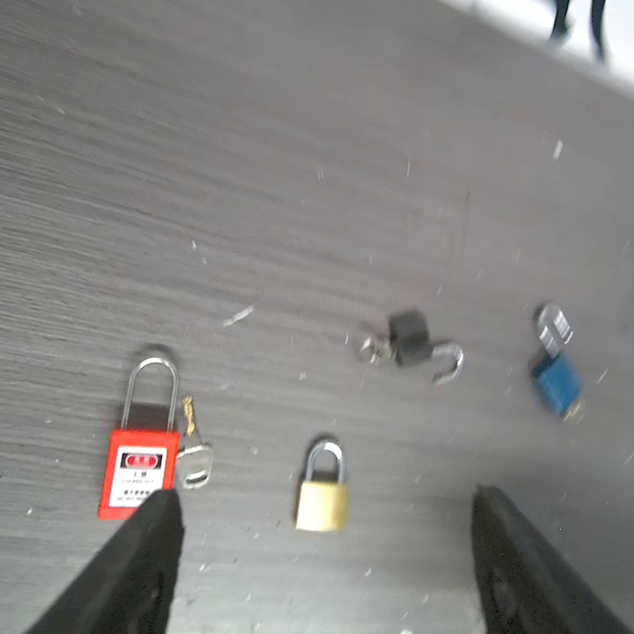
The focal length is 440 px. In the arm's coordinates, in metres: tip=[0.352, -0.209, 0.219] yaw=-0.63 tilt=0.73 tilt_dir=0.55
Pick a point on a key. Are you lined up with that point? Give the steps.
Key: at (194, 462)
Where the gripper would land, going straight down: (211, 413)
Offset right in the picture: about -0.009 m
Offset up in the picture: about -0.028 m
Picture right, in the arm's axes = (cos(yaw), sin(yaw)) = (cos(-0.63), sin(-0.63)) = (0.808, -0.589)
Picture up, in the arm's axes = (-sin(yaw), cos(yaw)) = (0.589, 0.808)
Move = offset right * picture right + offset up * picture up = -0.009 * (0.808, -0.589) + (-0.028) * (0.589, 0.808) = (-0.024, -0.017) m
Target = tip + move = (0.352, -0.209) + (-0.024, -0.017) = (0.328, -0.226) m
Length of the move = sqrt((-0.024)^2 + (-0.017)^2) = 0.029 m
Lined up (within 0.02 m)? 0.029 >= 0.02, so no
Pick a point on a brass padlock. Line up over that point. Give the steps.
Brass padlock: at (325, 498)
Where the gripper would land, going straight down: (211, 413)
Offset right in the picture: about 0.078 m
Offset up in the picture: about -0.054 m
Picture right, in the arm's axes = (cos(yaw), sin(yaw)) = (cos(-0.63), sin(-0.63)) = (0.808, -0.589)
Picture up, in the arm's axes = (-sin(yaw), cos(yaw)) = (0.589, 0.808)
Move = offset right * picture right + offset up * picture up = 0.078 * (0.808, -0.589) + (-0.054) * (0.589, 0.808) = (0.031, -0.090) m
Target = tip + move = (0.352, -0.209) + (0.031, -0.090) = (0.383, -0.299) m
Length of the move = sqrt(0.031^2 + (-0.090)^2) = 0.095 m
Lined up before moving (within 0.02 m)? 0.095 >= 0.02, so no
